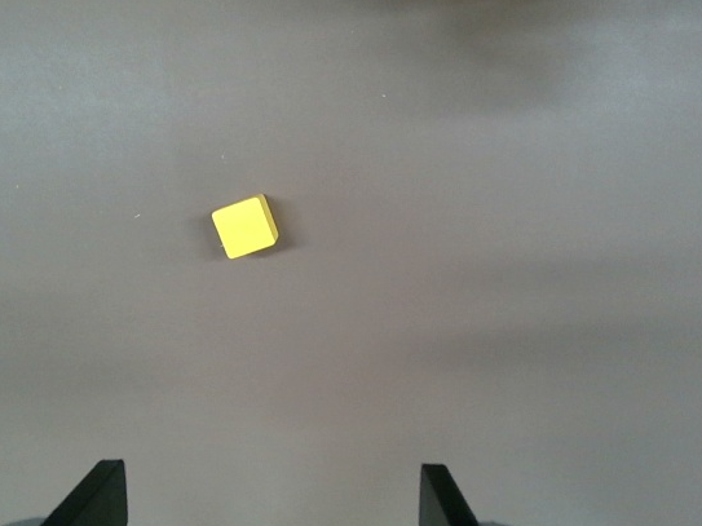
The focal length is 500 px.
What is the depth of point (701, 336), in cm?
55.4
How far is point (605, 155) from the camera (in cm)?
50.6
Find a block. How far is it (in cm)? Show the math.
Location: (244, 226)
Endpoints: (219, 237), (275, 217)
Size in the image = sqrt((275 - 219)**2 + (237 - 217)**2) = 59 px
Physical size ~ 5.8 cm
Distance = focal length * physical size / size in the image = 500 * 5.8 / 59 = 49.2 cm
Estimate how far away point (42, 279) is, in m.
0.557
